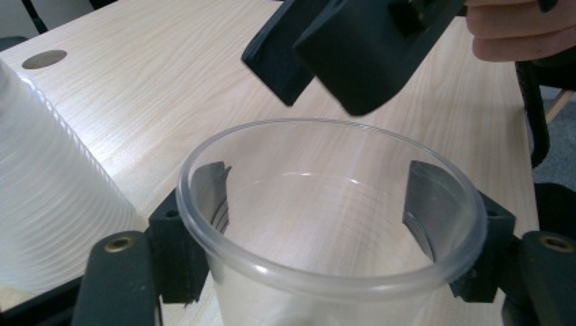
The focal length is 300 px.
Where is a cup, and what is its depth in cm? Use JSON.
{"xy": [352, 261], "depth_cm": 15.8}
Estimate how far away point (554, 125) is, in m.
1.06
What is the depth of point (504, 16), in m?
0.13
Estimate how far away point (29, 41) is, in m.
0.41
